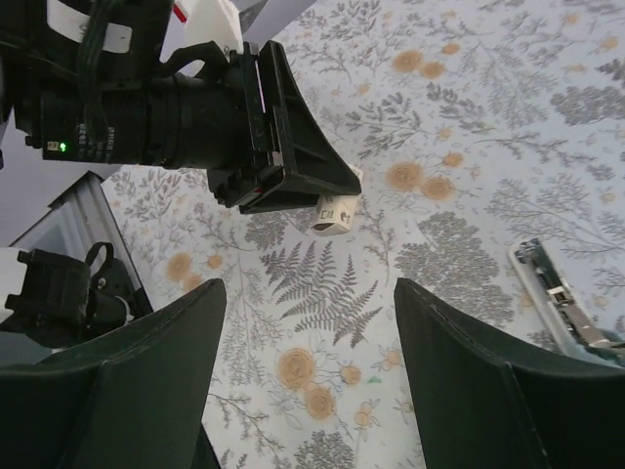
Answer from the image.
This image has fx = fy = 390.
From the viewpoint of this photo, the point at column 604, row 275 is 13 in away.
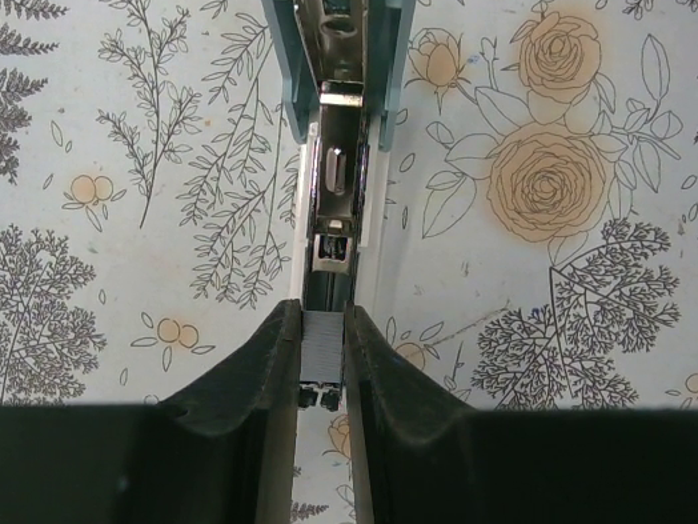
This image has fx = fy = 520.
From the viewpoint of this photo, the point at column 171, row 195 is 7 in away.
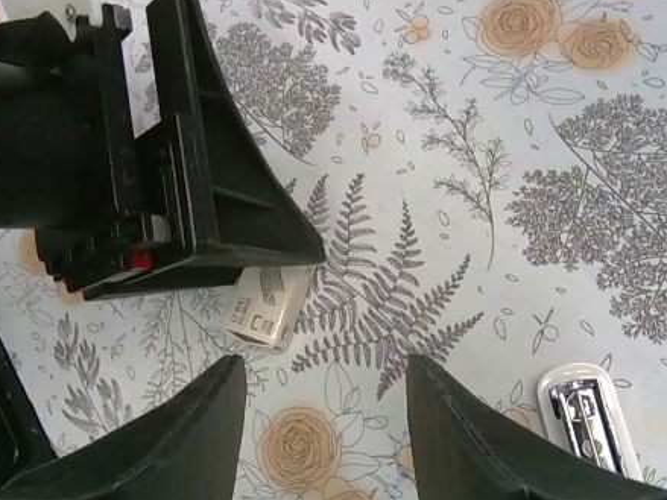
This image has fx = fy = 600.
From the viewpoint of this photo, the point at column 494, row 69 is 12 in away.
